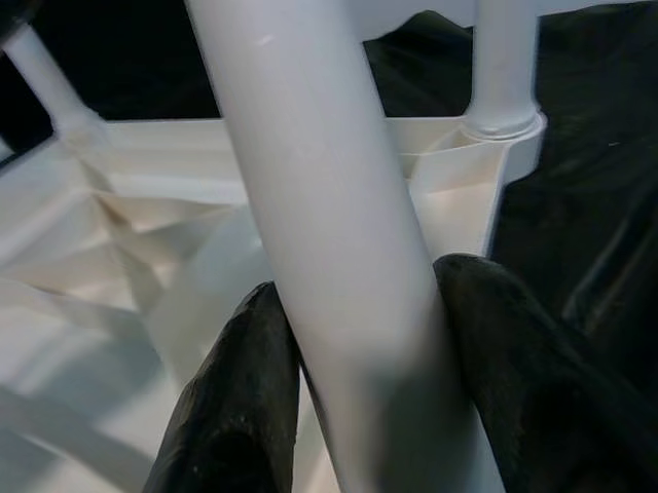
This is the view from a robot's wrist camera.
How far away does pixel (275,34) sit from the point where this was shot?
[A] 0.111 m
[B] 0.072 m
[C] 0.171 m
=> B
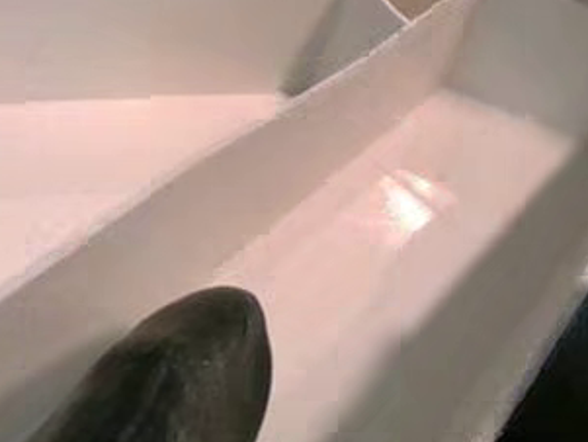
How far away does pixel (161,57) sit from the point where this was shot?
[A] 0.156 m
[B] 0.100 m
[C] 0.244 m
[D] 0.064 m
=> A
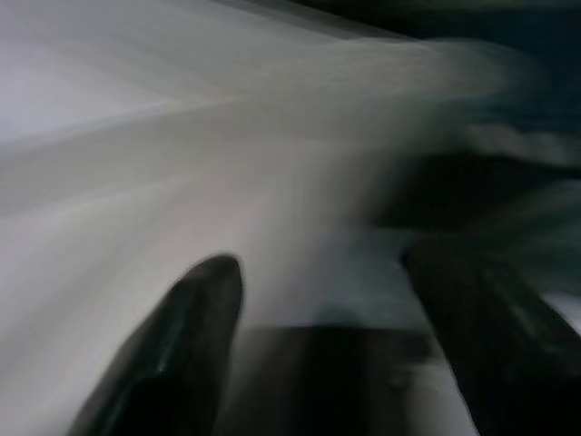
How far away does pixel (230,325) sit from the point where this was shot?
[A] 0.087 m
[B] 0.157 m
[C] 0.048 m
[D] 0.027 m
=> A
